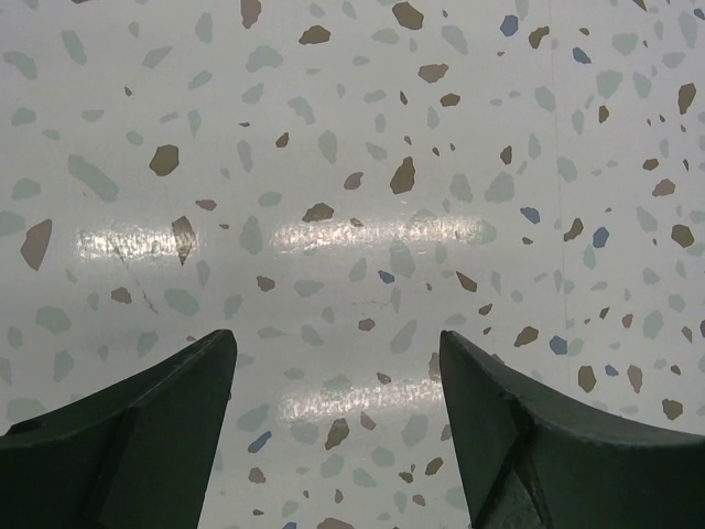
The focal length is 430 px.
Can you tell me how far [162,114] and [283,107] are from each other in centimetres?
6.8

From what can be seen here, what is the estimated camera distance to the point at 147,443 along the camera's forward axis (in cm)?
8.5

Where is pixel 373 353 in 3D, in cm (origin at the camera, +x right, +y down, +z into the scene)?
(0.9, 5.3, 26.6)

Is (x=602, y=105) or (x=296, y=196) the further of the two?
(x=602, y=105)

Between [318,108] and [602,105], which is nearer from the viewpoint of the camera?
[318,108]

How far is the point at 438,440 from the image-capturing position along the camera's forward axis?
275 mm

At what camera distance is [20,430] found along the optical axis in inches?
2.71

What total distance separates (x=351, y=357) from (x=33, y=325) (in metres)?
0.175

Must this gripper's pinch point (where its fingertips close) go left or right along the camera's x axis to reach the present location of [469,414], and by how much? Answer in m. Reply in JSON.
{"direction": "right", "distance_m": 0.037}

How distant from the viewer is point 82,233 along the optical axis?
0.232 metres

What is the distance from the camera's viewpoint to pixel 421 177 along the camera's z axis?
0.894 feet

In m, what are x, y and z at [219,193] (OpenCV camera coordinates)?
(-0.081, -0.043, 0.247)

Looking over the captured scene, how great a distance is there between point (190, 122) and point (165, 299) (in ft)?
0.332

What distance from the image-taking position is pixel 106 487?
0.072 meters

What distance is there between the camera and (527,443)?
75 millimetres

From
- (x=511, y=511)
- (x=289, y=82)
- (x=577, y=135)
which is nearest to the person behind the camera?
(x=511, y=511)

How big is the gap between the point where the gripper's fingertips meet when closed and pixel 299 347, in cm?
11.4

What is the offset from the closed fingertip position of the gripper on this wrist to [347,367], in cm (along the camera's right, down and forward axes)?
(0.1, 3.6, 11.5)

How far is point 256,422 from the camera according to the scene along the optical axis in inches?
9.90

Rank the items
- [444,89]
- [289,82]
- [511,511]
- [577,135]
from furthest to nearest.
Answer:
[577,135], [444,89], [289,82], [511,511]

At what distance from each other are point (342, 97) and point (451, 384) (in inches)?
7.67

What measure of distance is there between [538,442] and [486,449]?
29mm

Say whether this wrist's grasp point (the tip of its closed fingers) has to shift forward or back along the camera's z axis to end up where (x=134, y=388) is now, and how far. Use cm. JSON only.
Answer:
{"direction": "back", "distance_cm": 5.6}

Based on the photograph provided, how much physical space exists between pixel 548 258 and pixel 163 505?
0.268 metres

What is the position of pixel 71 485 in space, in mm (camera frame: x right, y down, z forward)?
(-43, 32, 63)

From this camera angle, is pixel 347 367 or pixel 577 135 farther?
pixel 577 135

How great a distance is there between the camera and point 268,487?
25.3 cm
